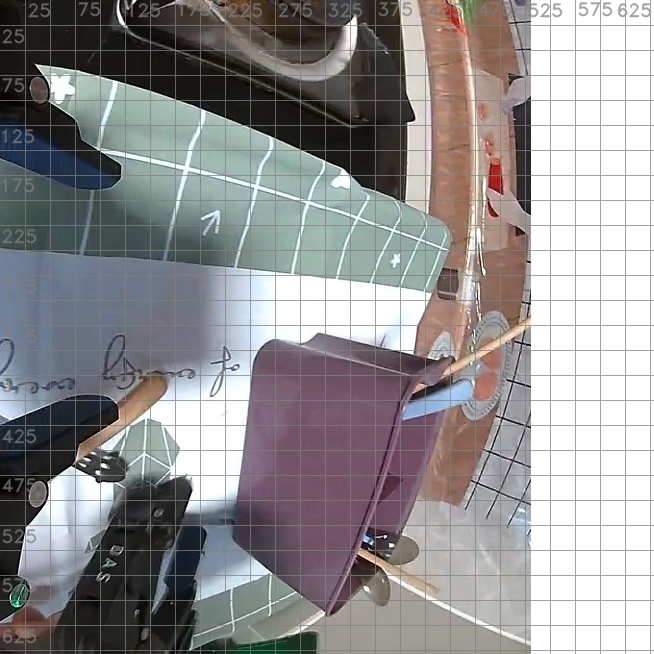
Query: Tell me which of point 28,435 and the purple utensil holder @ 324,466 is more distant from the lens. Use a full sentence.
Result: When point 28,435 and the purple utensil holder @ 324,466 are compared by camera distance, the farther is the purple utensil holder @ 324,466.
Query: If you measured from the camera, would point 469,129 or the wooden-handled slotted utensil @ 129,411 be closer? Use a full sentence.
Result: Out of point 469,129 and the wooden-handled slotted utensil @ 129,411, closest to the camera is the wooden-handled slotted utensil @ 129,411.
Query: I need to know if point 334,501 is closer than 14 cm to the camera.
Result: no
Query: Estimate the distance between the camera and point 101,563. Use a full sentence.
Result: Point 101,563 sits 14.5 cm from the camera.
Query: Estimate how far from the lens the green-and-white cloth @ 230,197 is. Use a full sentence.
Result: Relative to the camera, the green-and-white cloth @ 230,197 sits at a depth of 19.9 cm.
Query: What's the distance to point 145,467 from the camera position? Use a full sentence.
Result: Point 145,467 lies at roughly 21.4 cm from the camera.
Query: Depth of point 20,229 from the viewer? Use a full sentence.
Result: As far as I can tell, point 20,229 is 13.3 cm from the camera.
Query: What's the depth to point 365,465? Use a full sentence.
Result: Measured from the camera, point 365,465 is 18.9 cm away.
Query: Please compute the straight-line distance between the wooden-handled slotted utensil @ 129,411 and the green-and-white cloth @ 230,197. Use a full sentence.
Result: Measured in 3D, the distance from the wooden-handled slotted utensil @ 129,411 to the green-and-white cloth @ 230,197 is 13.0 cm.
